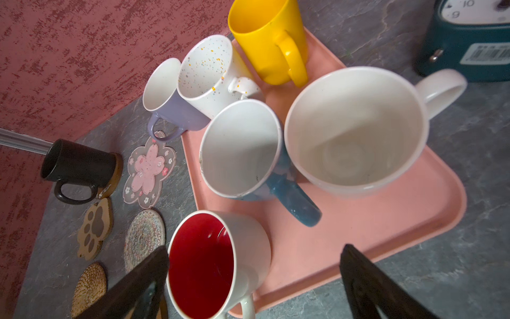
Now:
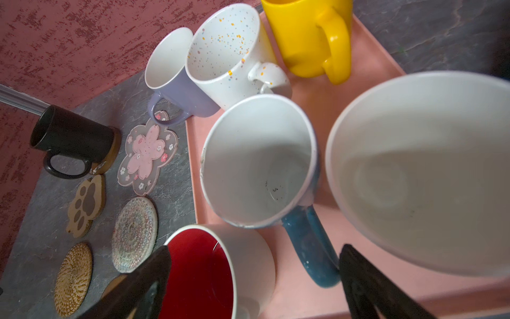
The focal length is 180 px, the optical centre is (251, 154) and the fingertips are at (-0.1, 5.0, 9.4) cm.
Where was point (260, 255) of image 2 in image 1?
[256, 233]
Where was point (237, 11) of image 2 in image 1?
[214, 40]
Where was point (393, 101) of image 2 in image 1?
[328, 90]
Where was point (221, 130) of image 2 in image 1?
[212, 134]
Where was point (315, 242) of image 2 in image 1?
[298, 195]
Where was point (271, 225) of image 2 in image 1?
[261, 197]
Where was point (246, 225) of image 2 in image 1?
[241, 194]
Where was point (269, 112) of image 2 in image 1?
[247, 114]
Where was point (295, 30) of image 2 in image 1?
[261, 50]
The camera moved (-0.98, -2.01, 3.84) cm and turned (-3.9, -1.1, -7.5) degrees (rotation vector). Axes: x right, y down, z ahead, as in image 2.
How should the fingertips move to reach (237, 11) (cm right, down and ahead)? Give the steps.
In image 1: (214, 40)
Lens distortion: small
Corrected for the turn = (214, 40) rotated by (3.9, 1.1, 7.5) degrees = (233, 19)
Disparity in y = 19 - 11 = 8 px, too small to triangulate
Depth by eye ≈ 18.8 cm
Right of the camera ≈ -1.5 cm
Down from the camera ≈ -14.1 cm
Offset = (right, down, depth) - fingertips = (-1.5, -14.1, 18.8) - (-0.1, 5.0, 9.4) = (-1.4, -19.1, 9.4) cm
If I closed now, would that point be between the fingertips? no
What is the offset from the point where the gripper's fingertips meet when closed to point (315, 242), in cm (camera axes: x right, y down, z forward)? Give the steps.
In image 1: (298, 195)
Lens distortion: small
Corrected for the turn = (298, 195) rotated by (3.9, 1.1, 7.5) degrees = (296, 188)
Disparity in y = 188 - 242 = -54 px
Pixels from centre = 188 - 154 = 34 px
Depth = (focal length · move down - pixels from centre · move ahead) / disparity = (180 · (-2.01) - 34 · 3.84) / (-54) = (-361.8 - 130.56) / (-54) = -492.36 / (-54) = 9.1 cm
Right of the camera ≈ 3.3 cm
Down from the camera ≈ 4.2 cm
Offset = (right, down, depth) - fingertips = (3.3, 4.2, 9.1) - (-0.1, 5.0, 9.4) = (3.4, -0.8, -0.3) cm
If I closed now, would that point be between the fingertips? maybe
